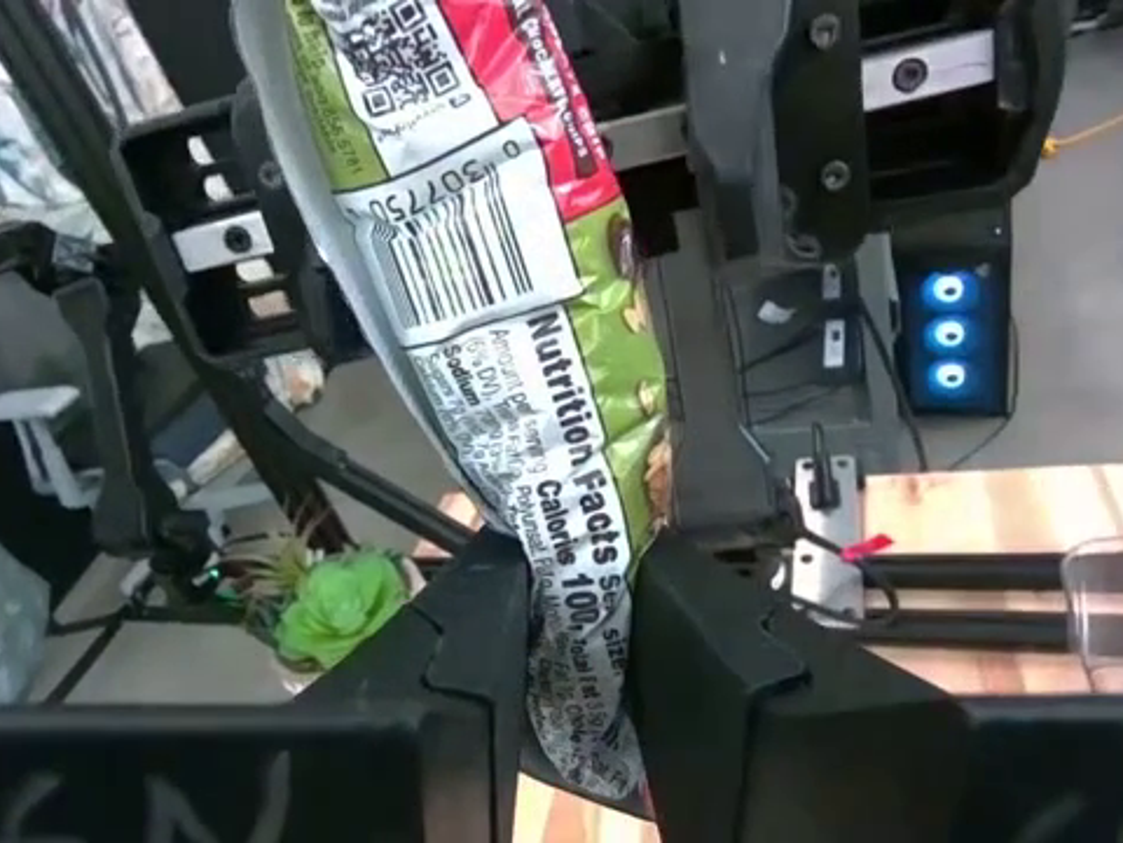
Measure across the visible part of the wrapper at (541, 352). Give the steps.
Physical size ~ 2.7 cm
Edges: (412, 408), (647, 307)
Size in the image = sqrt((647 - 412)**2 + (408 - 307)**2) = 256 px
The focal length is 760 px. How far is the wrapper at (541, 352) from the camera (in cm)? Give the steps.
Depth = focal length * physical size / size in the image = 760 * 2.7 / 256 = 8.0 cm
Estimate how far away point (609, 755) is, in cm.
9.6
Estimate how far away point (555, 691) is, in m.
0.093
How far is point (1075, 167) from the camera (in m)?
2.729
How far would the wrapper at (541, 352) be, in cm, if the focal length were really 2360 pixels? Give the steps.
Depth = focal length * physical size / size in the image = 2360 * 2.7 / 256 = 24.9 cm
